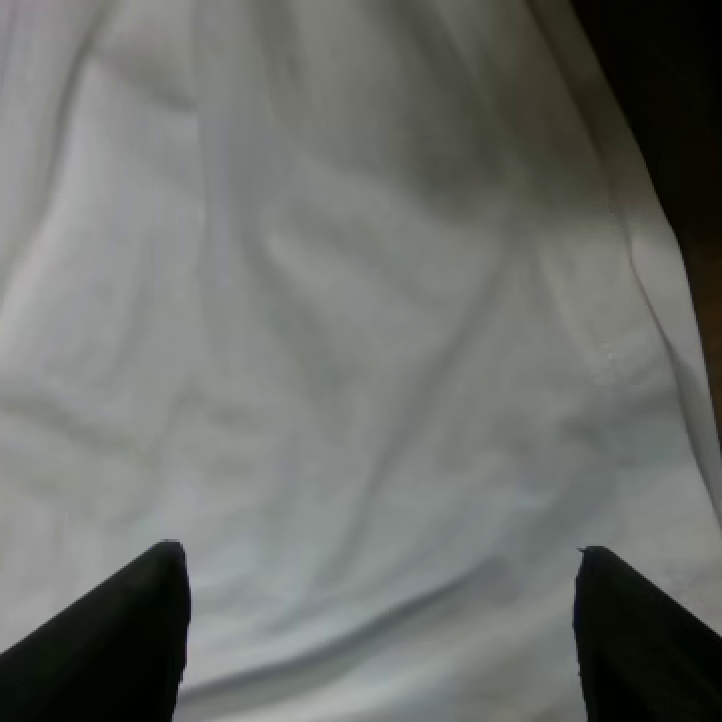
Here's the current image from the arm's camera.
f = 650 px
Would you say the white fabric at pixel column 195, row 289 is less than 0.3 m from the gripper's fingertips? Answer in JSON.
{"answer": true}

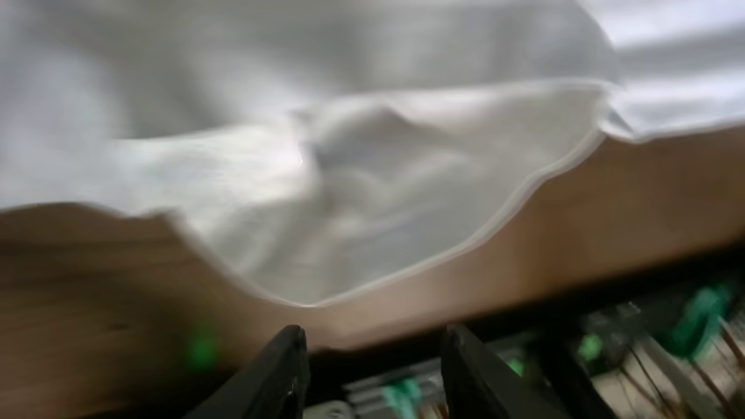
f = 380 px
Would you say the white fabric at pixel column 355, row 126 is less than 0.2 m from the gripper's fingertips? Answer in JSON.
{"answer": true}

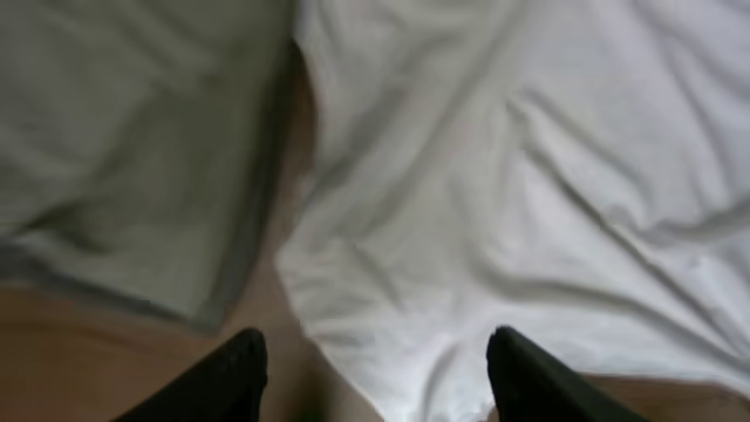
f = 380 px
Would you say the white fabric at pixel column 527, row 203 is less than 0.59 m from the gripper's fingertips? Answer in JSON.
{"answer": true}

